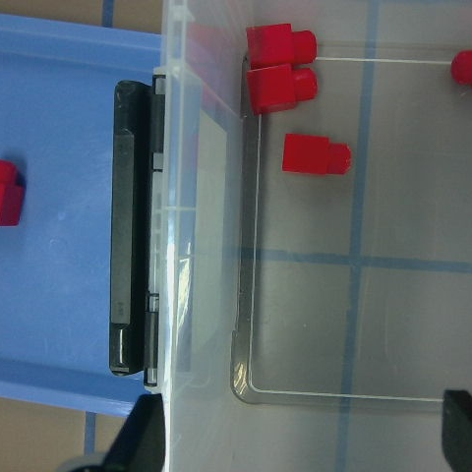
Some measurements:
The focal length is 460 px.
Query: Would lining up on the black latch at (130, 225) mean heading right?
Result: no
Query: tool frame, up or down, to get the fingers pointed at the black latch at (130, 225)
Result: up
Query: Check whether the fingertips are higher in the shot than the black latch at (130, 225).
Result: no
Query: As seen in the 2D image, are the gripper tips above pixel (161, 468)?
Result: yes
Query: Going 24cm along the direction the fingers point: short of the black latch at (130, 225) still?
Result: no
